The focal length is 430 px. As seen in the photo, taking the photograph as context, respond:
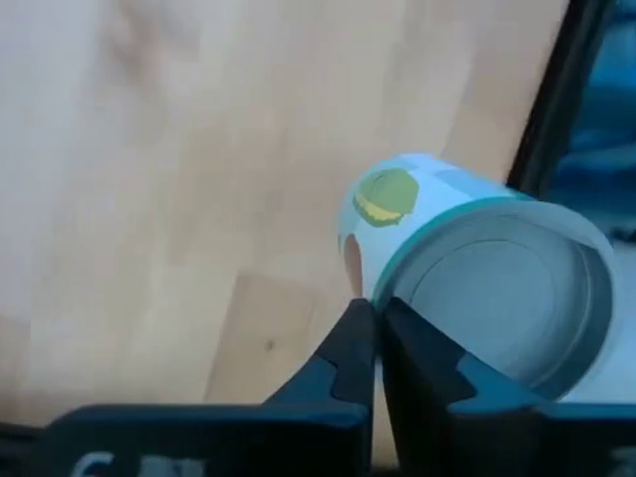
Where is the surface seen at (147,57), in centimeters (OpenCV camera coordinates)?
(-8.2, -8.8, 21.0)

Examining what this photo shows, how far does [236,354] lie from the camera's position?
0.26 m

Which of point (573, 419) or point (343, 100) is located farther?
point (343, 100)

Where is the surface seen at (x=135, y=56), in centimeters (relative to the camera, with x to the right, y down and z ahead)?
(-8.8, -8.8, 20.9)

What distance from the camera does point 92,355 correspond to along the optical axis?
0.775 ft

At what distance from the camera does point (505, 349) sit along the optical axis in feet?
0.41

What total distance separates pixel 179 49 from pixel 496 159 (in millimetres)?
194

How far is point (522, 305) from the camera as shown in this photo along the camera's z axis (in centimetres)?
12.3

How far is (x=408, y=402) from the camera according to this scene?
0.07m

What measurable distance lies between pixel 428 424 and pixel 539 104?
0.26m

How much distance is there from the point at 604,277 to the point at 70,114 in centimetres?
23.0

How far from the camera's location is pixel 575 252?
119 mm

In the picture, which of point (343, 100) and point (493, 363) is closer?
point (493, 363)

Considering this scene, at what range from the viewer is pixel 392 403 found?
3.31 inches

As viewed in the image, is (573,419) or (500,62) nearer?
(573,419)

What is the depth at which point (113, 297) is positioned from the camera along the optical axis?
232 mm

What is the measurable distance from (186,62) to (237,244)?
0.316 ft
